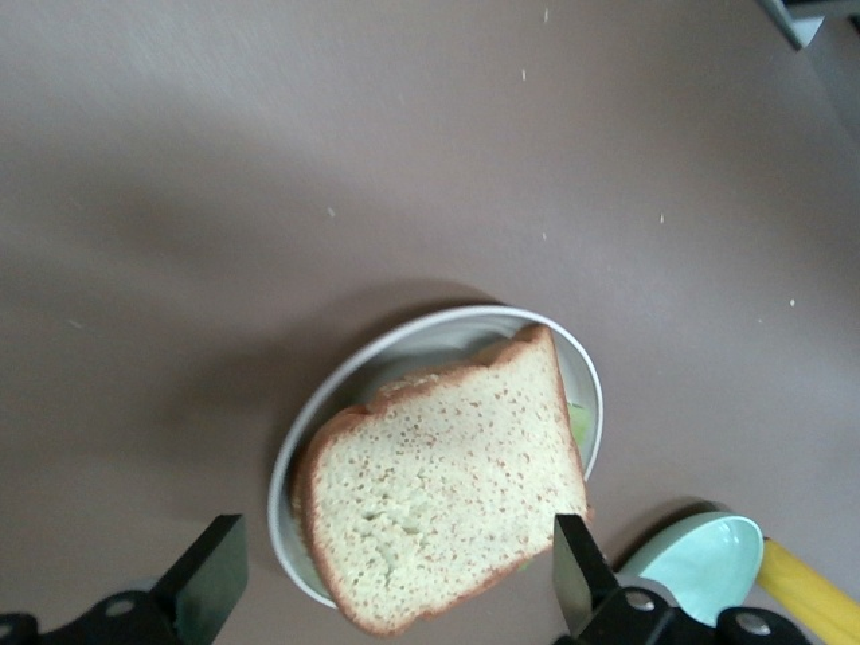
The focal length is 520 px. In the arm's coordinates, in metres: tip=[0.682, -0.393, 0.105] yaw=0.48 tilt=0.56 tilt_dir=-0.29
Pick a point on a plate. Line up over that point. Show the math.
Plate: at (444, 336)
Spot straight below the gripper: (327, 382)
Error right in the picture ~ 0.064 m
Error up in the picture ~ 0.005 m
Picture right, in the arm's axes = (cos(yaw), sin(yaw)) = (cos(0.48), sin(0.48)) = (0.887, 0.462)
Picture up, in the arm's axes = (-sin(yaw), cos(yaw)) = (-0.462, 0.887)
Move = error right * picture right + error up * picture up = 0.064 * (0.887, 0.462) + 0.005 * (-0.462, 0.887) = (0.054, 0.034) m
Target = tip + move = (0.682, -0.393) + (0.054, 0.034) = (0.736, -0.359) m
Distance to move = sqrt(0.054**2 + 0.034**2) = 0.064 m
Lined up before moving (within 0.02 m)? 0.064 >= 0.02, so no
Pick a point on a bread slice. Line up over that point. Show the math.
Bread slice: at (437, 484)
Spot straight below the gripper: (327, 382)
Error right in the picture ~ 0.042 m
Error up in the picture ~ -0.056 m
Picture right, in the arm's axes = (cos(yaw), sin(yaw)) = (cos(0.48), sin(0.48)) = (0.887, 0.462)
Picture up, in the arm's axes = (-sin(yaw), cos(yaw)) = (-0.462, 0.887)
Move = error right * picture right + error up * picture up = 0.042 * (0.887, 0.462) + (-0.056) * (-0.462, 0.887) = (0.063, -0.030) m
Target = tip + move = (0.682, -0.393) + (0.063, -0.030) = (0.745, -0.423) m
Distance to move = sqrt(0.063**2 + (-0.030)**2) = 0.070 m
Lined up before moving (within 0.02 m)? 0.070 >= 0.02, so no
